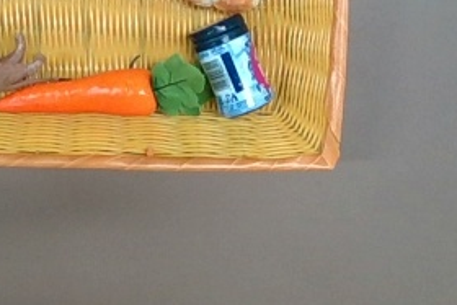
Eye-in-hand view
Suppose a robot drags the carrot a little to the right. Relative to the image, is that away from the centre or toward the centre? Return JSON. Answer: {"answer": "toward the centre"}
If the hand sits mid-frame, which side of it, right or left, has less room to spare because of the carrot? Return JSON. Answer: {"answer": "left"}
